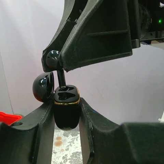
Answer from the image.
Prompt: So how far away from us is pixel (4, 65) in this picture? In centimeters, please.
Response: around 78.3 cm

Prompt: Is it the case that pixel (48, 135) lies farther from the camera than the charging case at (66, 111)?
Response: no

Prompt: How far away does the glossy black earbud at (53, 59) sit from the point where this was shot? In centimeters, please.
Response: around 10.2 cm

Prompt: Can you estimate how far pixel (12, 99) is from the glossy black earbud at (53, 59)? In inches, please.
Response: around 33.9 in

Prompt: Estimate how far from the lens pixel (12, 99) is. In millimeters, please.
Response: around 835 mm

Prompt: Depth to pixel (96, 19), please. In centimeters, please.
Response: around 11.8 cm

